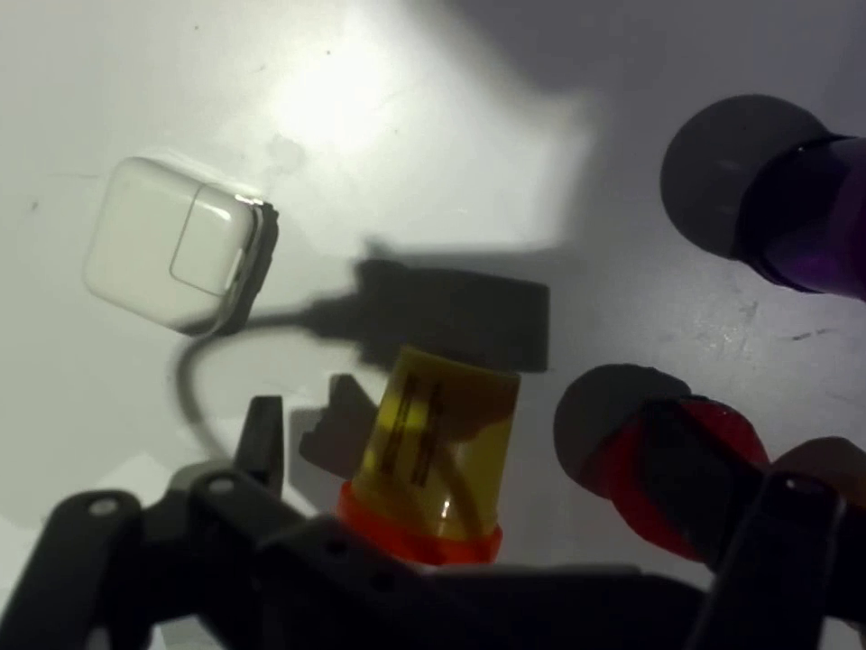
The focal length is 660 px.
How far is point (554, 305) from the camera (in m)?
0.215
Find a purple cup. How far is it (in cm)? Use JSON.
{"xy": [825, 208], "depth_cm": 16.5}
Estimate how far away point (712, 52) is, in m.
0.196
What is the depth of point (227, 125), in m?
0.217
